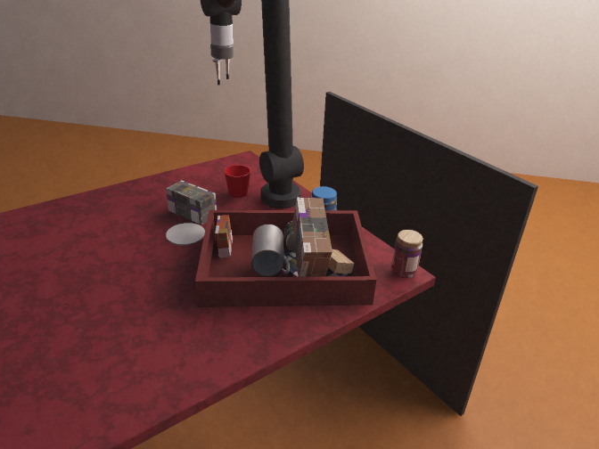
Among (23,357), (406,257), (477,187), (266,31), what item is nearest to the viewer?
(23,357)

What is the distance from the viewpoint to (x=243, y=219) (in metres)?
1.371

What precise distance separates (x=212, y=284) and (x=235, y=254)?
0.211 m

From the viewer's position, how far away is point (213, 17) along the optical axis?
1.611m

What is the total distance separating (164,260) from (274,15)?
2.234 feet

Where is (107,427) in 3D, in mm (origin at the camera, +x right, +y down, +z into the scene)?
(-331, 350, 891)

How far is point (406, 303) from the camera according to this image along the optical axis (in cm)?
194.9

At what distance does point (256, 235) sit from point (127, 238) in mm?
377

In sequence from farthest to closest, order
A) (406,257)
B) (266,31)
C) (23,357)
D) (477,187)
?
(477,187), (266,31), (406,257), (23,357)

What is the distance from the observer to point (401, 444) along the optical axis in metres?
1.785

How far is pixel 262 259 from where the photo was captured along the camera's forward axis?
1.249 m

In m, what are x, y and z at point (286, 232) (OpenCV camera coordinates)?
(-0.032, 0.019, 1.295)

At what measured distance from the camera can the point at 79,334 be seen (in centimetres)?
107.3

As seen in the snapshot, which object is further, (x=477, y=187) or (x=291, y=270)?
(x=477, y=187)

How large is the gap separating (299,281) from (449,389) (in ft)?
3.519

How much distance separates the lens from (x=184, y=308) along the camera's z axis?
3.766 feet

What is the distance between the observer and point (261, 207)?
153.3 cm

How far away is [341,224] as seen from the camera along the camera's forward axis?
1.396 metres

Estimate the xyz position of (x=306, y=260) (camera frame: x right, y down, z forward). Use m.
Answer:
(0.015, 0.080, 1.118)

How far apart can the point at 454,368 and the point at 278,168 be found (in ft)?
3.291

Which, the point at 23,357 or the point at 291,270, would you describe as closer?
the point at 23,357

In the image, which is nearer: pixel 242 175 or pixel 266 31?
pixel 266 31

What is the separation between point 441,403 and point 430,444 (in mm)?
194
